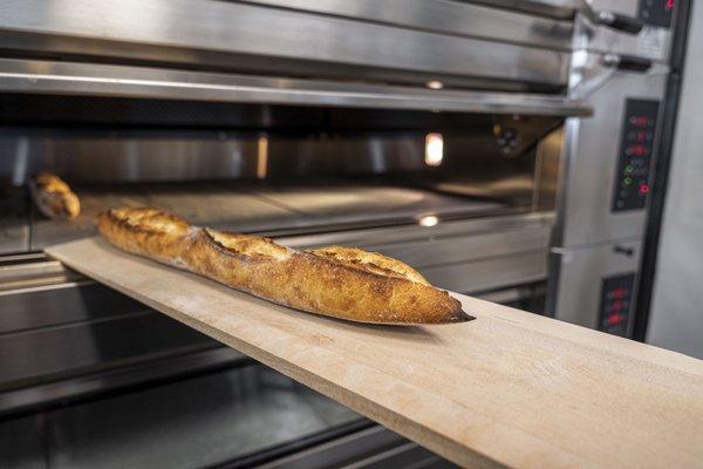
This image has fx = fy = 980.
I'm curious how wide the baguette at pixel (287, 271) is. -> 0.06 meters
Guess the length of the control panel at pixel (635, 155). -> 0.19 meters
The baguette at pixel (287, 271) is how far from the camera? -> 1.08 meters
